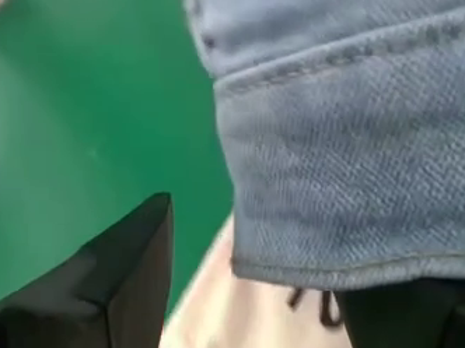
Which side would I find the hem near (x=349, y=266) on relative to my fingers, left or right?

Right.

